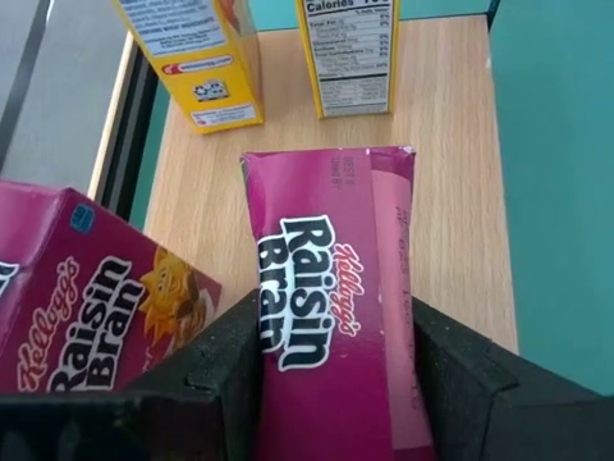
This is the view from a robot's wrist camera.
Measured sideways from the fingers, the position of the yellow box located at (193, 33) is 5 cm to the left.
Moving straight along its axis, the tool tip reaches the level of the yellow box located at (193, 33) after 10 cm.
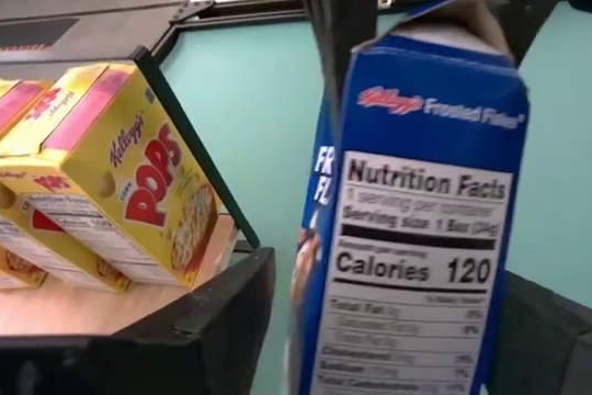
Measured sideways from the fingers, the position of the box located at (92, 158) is 11 cm to the left.
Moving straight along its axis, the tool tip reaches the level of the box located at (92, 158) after 5 cm.
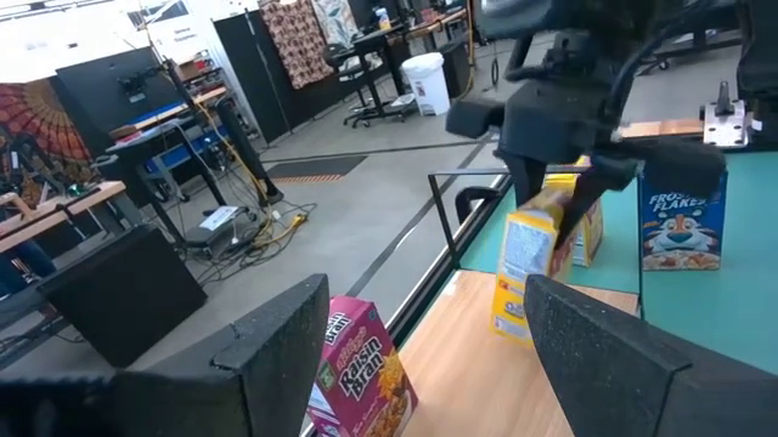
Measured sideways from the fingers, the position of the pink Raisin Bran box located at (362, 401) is 3 cm to the left.
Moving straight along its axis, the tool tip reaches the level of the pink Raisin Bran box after 13 cm.
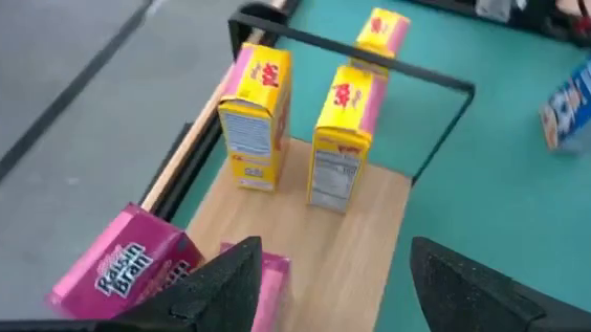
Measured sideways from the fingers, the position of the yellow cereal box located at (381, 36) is 7 cm to the right.
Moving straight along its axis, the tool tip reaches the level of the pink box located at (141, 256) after 7 cm.
